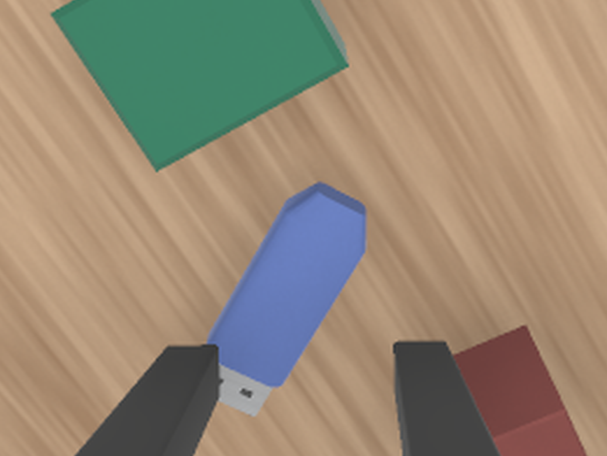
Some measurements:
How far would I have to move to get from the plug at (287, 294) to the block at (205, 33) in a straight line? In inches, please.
Straight line: 2.0in.
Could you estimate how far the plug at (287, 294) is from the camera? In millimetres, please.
About 140mm from the camera.
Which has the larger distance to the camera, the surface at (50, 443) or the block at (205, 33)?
The surface at (50, 443) is farther.
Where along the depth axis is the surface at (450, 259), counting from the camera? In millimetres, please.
About 147mm from the camera.
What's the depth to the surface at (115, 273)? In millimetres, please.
About 150mm from the camera.
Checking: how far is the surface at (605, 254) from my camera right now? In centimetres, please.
Depth: 14.6cm.
